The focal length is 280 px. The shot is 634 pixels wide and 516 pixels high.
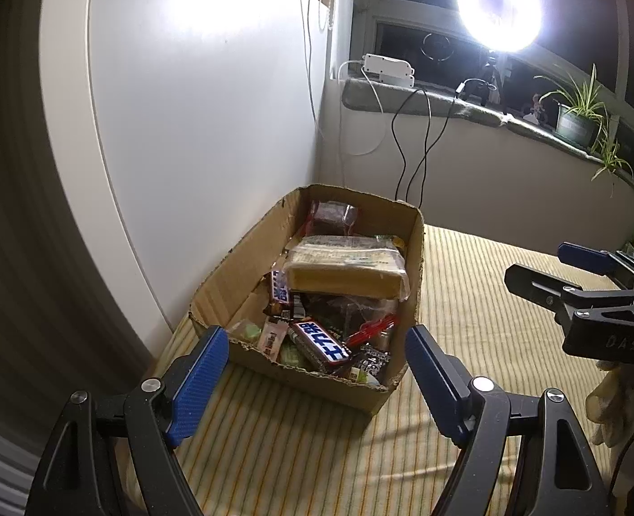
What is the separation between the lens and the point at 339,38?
0.60 metres

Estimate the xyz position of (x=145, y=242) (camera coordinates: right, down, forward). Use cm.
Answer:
(-14.6, -1.3, 20.4)

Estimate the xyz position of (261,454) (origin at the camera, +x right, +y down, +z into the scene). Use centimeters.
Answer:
(-4.2, 15.0, 16.9)

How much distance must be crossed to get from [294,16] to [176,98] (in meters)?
0.32

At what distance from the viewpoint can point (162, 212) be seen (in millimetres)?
219

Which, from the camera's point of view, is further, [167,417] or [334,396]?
[334,396]

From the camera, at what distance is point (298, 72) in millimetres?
438

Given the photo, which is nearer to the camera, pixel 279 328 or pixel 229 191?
pixel 279 328

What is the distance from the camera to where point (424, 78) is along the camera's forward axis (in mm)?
1576

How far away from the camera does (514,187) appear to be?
615 mm

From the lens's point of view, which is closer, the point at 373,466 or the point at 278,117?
the point at 373,466

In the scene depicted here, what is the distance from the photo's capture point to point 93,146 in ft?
0.40

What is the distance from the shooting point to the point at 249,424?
0.616 ft

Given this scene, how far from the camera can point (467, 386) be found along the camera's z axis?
70 millimetres

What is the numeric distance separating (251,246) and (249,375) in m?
0.13

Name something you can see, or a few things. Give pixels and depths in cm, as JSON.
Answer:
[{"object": "open cardboard box", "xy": [241, 262], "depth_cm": 27.2}, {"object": "large tan wrapped loaf pack", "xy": [345, 267], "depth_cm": 25.2}, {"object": "striped cloth", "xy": [479, 315], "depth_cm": 29.0}]

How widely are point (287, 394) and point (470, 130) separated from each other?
2.304 feet

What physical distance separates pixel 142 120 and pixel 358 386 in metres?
0.24
